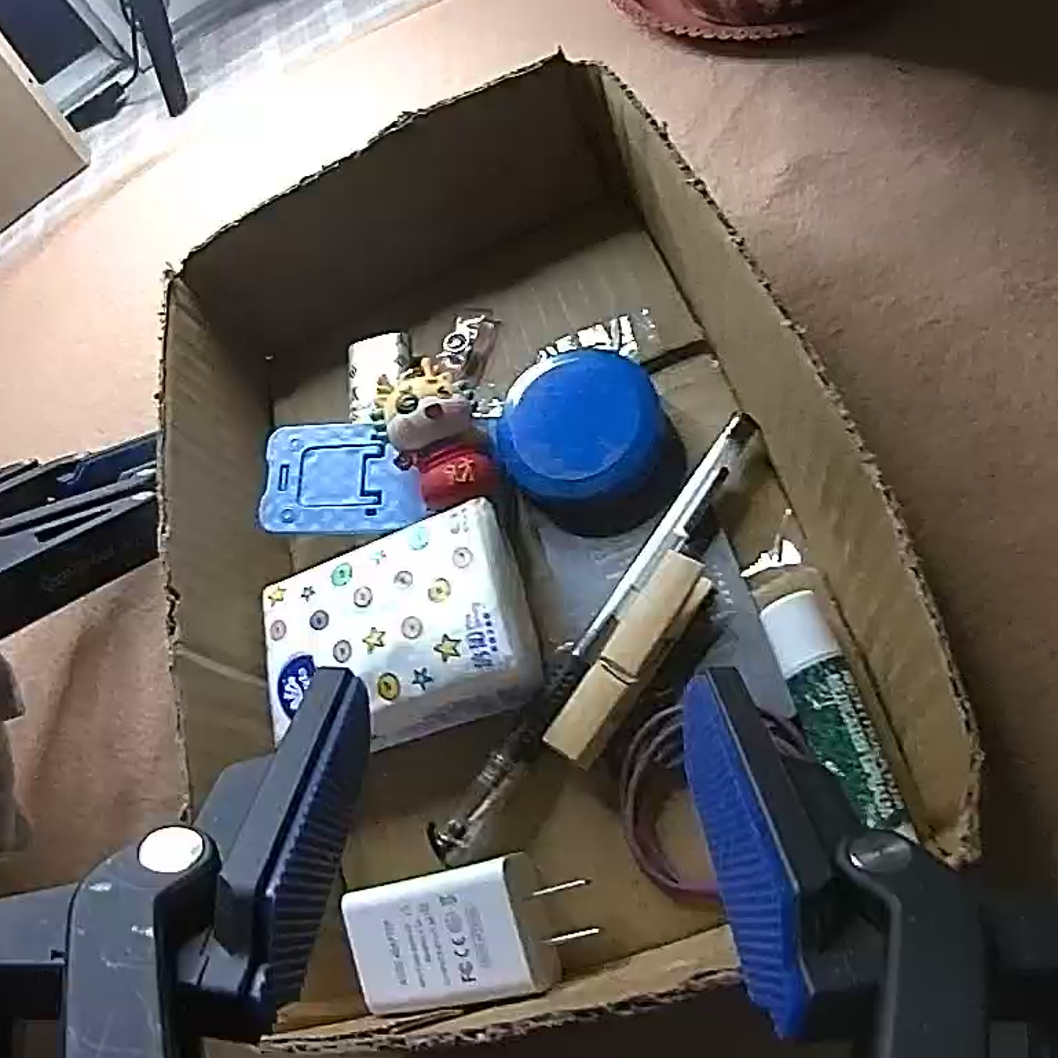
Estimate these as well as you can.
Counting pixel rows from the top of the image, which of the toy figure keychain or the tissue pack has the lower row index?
The toy figure keychain

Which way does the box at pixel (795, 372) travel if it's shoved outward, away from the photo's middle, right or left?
Right

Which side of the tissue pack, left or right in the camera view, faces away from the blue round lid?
Left

